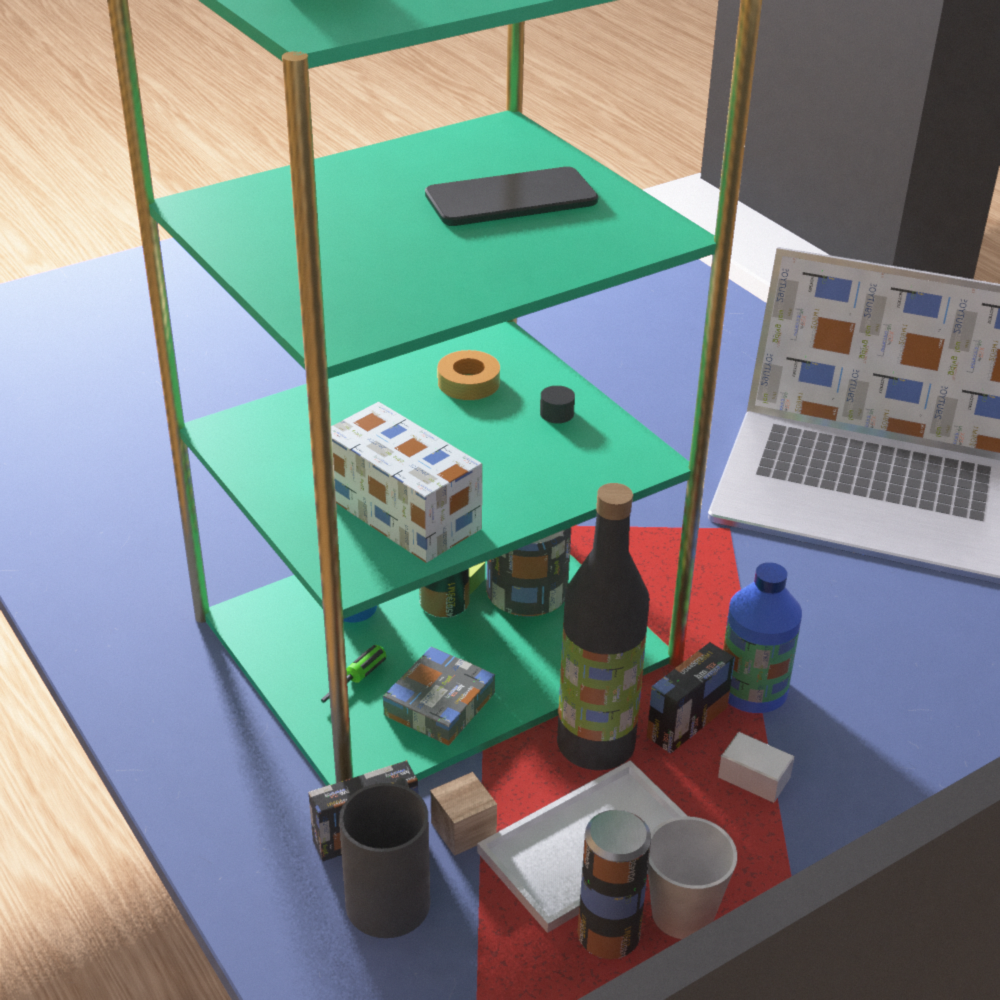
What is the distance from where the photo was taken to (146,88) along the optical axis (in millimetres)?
4565

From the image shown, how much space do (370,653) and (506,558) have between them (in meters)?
0.17

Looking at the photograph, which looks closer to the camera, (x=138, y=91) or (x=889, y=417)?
(x=138, y=91)

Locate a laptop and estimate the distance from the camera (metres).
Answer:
[873, 416], 1.873 metres

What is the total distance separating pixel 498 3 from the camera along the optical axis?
1049mm

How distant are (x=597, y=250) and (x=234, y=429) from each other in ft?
1.35

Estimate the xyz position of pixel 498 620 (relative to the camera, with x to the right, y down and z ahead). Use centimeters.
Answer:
(-0.2, 12.6, 160.2)

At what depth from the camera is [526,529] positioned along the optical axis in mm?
1347

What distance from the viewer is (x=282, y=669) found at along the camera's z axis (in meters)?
1.54

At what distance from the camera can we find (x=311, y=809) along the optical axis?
134.7cm

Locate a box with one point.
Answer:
[406, 481]

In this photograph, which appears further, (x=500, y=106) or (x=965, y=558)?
(x=500, y=106)

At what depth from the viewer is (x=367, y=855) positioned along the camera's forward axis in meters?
1.24

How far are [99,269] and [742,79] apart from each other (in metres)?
1.27

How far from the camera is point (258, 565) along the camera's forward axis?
168.5cm

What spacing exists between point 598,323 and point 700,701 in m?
0.78

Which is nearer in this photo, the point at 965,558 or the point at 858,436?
the point at 965,558

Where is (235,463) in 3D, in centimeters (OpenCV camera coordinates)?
(-24.5, -3.4, 141.8)

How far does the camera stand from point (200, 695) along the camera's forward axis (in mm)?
1524
